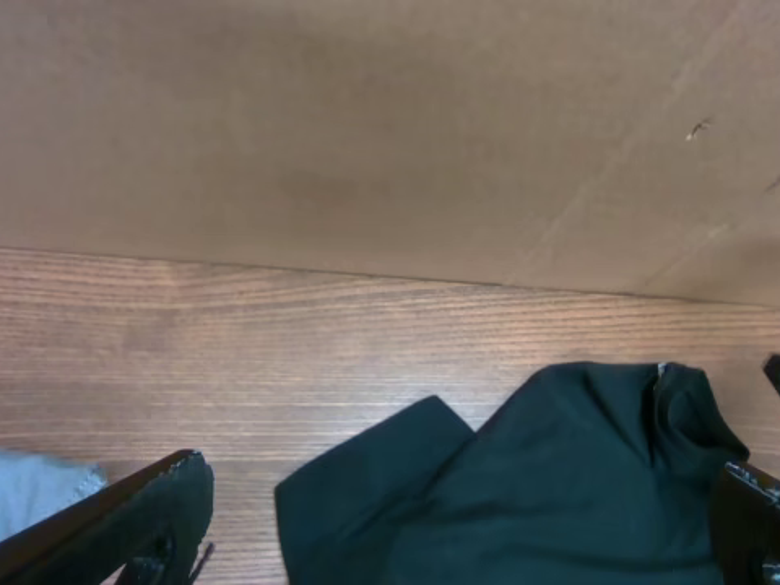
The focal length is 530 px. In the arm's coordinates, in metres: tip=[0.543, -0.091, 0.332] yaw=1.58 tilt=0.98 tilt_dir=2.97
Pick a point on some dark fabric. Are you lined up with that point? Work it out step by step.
Dark fabric: at (551, 498)
Going straight down, the gripper lands at: (339, 553)
Gap right in the image ≈ 0.167 m
Gap up in the image ≈ 0.044 m
Image right, in the arm's axes = (cos(yaw), sin(yaw)) = (cos(1.58), sin(1.58)) = (-0.009, 1.000)
Image up, in the arm's axes = (-sin(yaw), cos(yaw)) = (-1.000, -0.009)
Move = gap right × image right + gap up × image up = 0.167 × (-0.009, 1.000) + 0.044 × (-1.000, -0.009) = (-0.046, 0.167) m
New position = tip + move = (0.543, -0.091) + (-0.046, 0.167) = (0.497, 0.076) m
Length of the move = √((-0.046)² + 0.167²) = 0.173 m
Lined up (within 0.02 m)? 0.173 ≥ 0.02, so no
